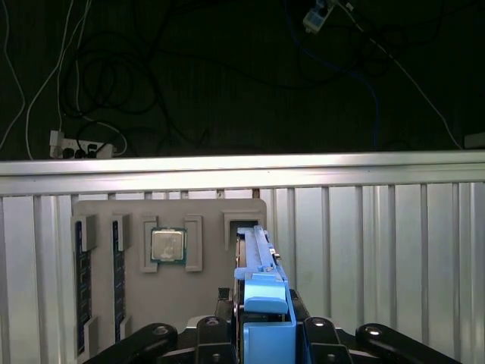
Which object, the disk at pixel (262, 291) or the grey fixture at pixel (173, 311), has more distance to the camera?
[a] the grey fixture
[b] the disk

a

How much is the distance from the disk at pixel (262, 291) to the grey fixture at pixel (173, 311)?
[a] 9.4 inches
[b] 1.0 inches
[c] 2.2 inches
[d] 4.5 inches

a

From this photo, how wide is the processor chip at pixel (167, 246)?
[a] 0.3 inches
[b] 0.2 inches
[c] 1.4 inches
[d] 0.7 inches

c

